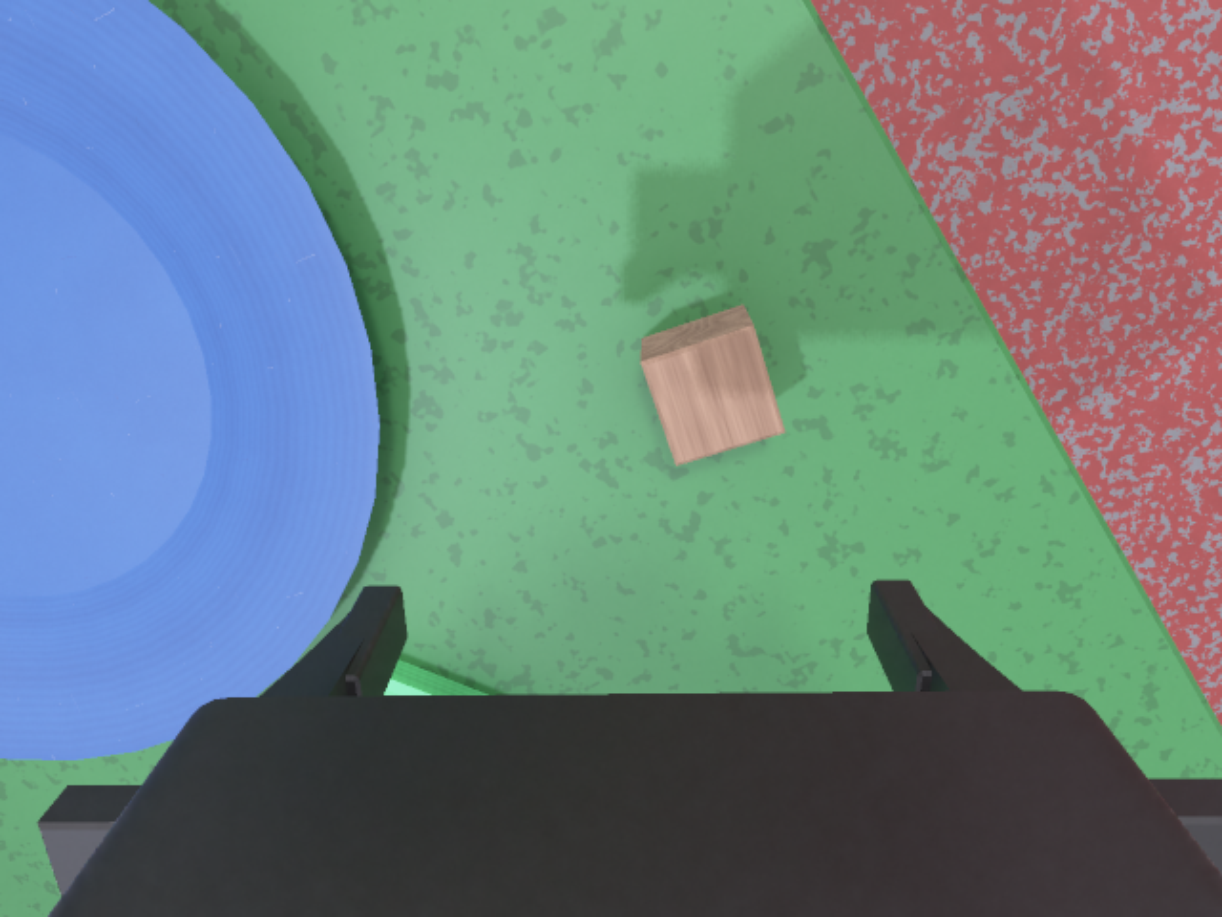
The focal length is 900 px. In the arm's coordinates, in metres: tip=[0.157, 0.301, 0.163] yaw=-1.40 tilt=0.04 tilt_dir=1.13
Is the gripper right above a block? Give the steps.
Block: at (711, 384)
Going straight down, the gripper lands at: (645, 399)
Gap right in the image ≈ 0.016 m
Gap up in the image ≈ 0.011 m
Image right, in the arm's axes = (cos(yaw), sin(yaw)) = (cos(-1.40), sin(-1.40)) = (0.170, -0.985)
Image up, in the arm's axes = (-sin(yaw), cos(yaw)) = (0.985, 0.170)
Move = gap right × image right + gap up × image up = 0.016 × (0.170, -0.985) + 0.011 × (0.985, 0.170) = (0.014, -0.014) m
New position = tip + move = (0.157, 0.301) + (0.014, -0.014) = (0.171, 0.287) m
Distance to move = √(0.014² + (-0.014)²) = 0.01980 m
Lined up (within 0.02 m)? 0.01980 < 0.02, so yes
